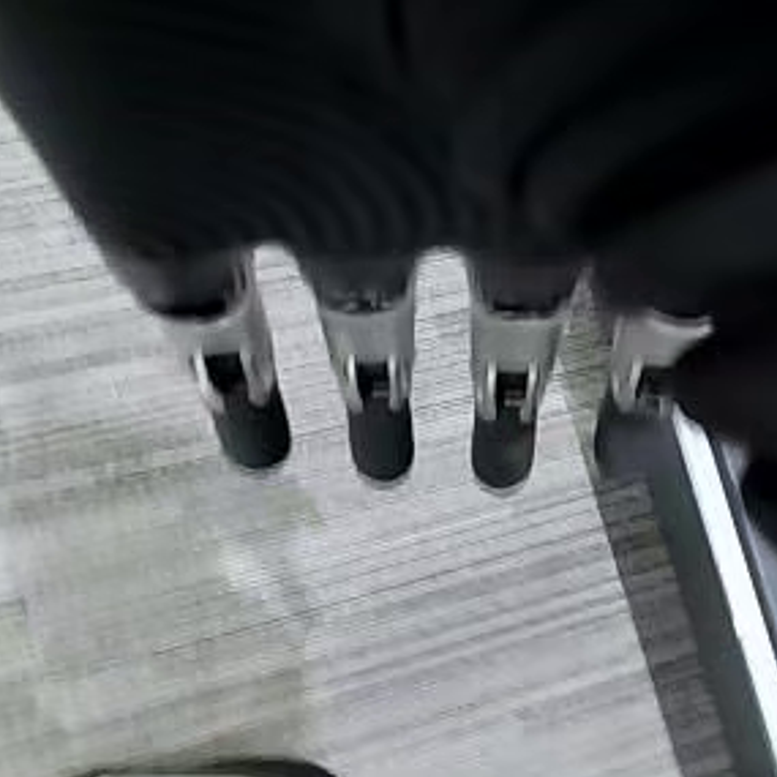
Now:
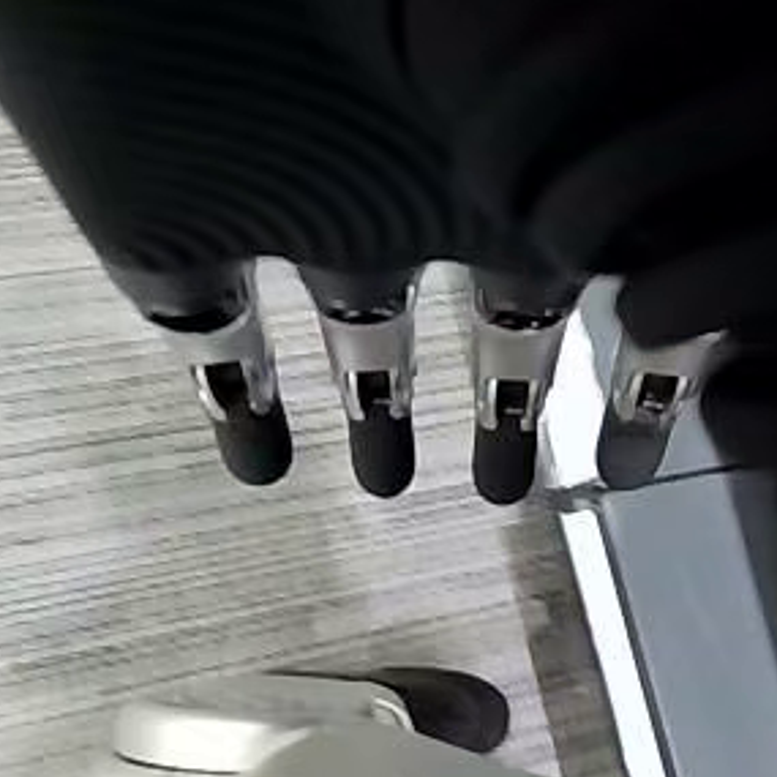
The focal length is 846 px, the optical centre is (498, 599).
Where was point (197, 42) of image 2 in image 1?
on the gripper
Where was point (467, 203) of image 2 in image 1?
on the gripper
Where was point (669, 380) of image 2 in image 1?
on the gripper
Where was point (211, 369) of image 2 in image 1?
on the gripper
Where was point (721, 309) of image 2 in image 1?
on the gripper
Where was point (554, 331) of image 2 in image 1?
on the gripper
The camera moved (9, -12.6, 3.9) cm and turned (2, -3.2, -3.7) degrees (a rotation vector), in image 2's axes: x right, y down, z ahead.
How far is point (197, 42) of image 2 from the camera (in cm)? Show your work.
Same point in image 1: it moves with the camera, so can't triangulate
Depth ~ 6.6 cm
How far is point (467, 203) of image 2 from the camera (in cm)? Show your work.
Same point in image 1: it moves with the camera, so can't triangulate
Depth ~ 8.5 cm
